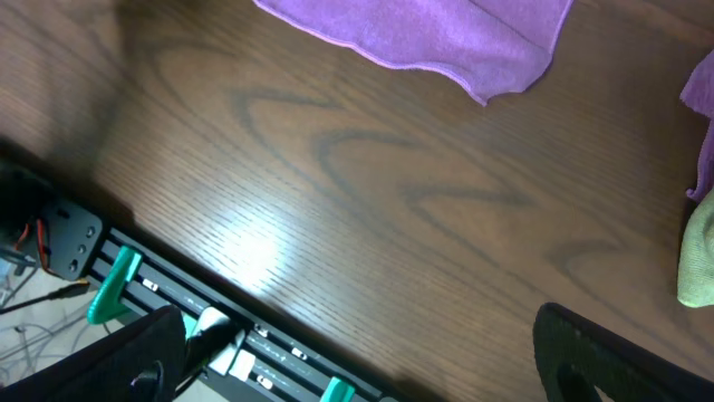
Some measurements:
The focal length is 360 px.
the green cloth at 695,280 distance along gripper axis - 16 cm.
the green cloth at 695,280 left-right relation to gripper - Right.
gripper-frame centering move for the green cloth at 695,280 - Right by 27 cm, down by 11 cm.
